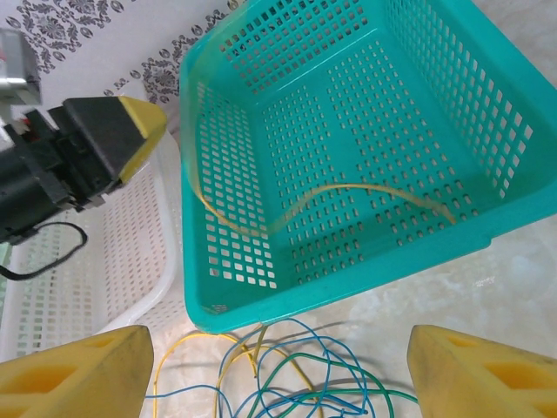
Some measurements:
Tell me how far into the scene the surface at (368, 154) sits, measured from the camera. Approximately 34.2 cm.
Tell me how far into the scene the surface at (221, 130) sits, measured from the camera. Approximately 38.9 cm.
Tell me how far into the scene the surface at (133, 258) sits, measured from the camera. Approximately 47.4 cm.
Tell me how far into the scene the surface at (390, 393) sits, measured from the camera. Approximately 25.2 cm.
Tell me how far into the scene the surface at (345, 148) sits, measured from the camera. Approximately 36.0 cm.
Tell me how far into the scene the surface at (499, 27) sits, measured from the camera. Approximately 32.8 cm.
